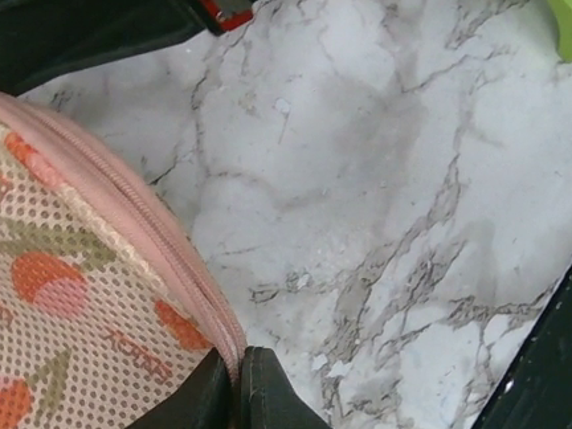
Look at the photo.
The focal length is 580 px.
lateral move to align with the bag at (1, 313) (cm; use signs: + is right): -7.4
approach-axis distance from the gripper tips to the bag (cm): 2.6
